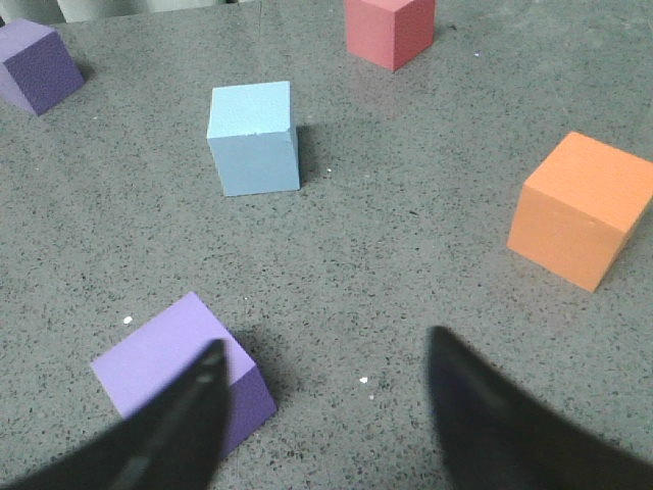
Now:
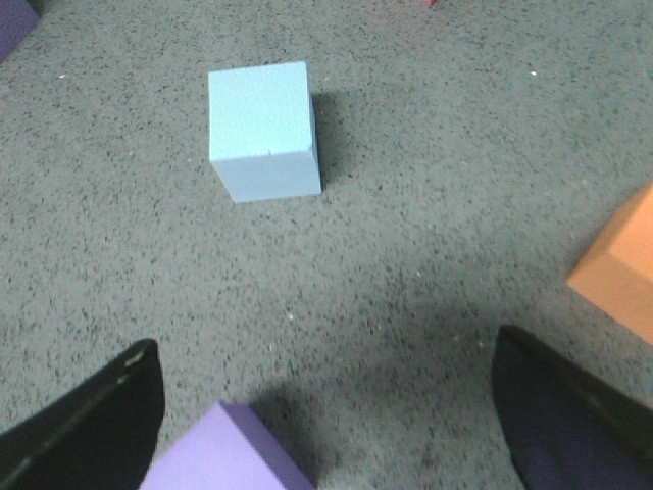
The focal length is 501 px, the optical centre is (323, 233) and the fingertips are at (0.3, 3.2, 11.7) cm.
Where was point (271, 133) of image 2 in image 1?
[257, 121]
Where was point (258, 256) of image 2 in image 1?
[242, 233]
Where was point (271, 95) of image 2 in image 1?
[260, 99]
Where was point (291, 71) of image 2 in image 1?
[277, 86]
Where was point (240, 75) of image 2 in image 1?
[237, 88]
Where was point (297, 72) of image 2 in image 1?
[282, 87]
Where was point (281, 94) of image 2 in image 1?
[267, 98]
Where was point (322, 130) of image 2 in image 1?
[303, 148]
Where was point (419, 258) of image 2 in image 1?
[381, 232]
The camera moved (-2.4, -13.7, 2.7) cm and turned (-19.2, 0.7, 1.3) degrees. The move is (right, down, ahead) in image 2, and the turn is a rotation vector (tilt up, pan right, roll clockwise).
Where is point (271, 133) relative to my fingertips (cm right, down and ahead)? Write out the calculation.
Match in image 1: (257, 121)
Lens distortion: small
With the camera's turn undone = (257, 121) rotated by (19.2, -0.7, -1.3) degrees = (235, -76)
Shift in y = -76 - 133 = -209 px
Pixels from centre = -76 - 233 = -309 px
Depth = (focal length * move down - pixels from centre * move ahead) / shift = (501 * (-13.7) - (-309) * 2.7) / (-209) = (-6863.7 - (-834.3)) / (-209) = -6029.4 / (-209) = 28.8 cm
Right of the camera = (x - centre x) * depth / focal length = (271 - 323) * 28.8 / 501 = -3.0 cm
Down from the camera = (y - centre y) * depth / focal length = (133 - 233) * 28.8 / 501 = -5.7 cm
Offset = (right, down, depth) - fingertips = (-3.0, -5.7, 28.8) - (0.3, 3.2, 11.7) = (-3.3, -8.9, 17.1) cm
Between the fingers? no
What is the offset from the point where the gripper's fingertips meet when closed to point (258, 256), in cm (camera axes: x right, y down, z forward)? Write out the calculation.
Match in image 1: (242, 233)
Lens distortion: small
With the camera's turn undone = (242, 233) rotated by (19.2, -0.7, -1.3) degrees = (229, 60)
Shift in y = 60 - 256 = -196 px
Pixels from centre = 60 - 233 = -173 px
Depth = (focal length * move down - pixels from centre * move ahead) / shift = (501 * (-13.7) - (-173) * 2.7) / (-196) = (-6863.7 - (-467.1)) / (-196) = -6396.6 / (-196) = 32.6 cm
Right of the camera = (x - centre x) * depth / focal length = (258 - 323) * 32.6 / 501 = -4.2 cm
Down from the camera = (y - centre y) * depth / focal length = (256 - 233) * 32.6 / 501 = 1.5 cm
Offset = (right, down, depth) - fingertips = (-4.2, 1.5, 32.6) - (0.3, 3.2, 11.7) = (-4.5, -1.7, 20.9) cm
Between the fingers? no
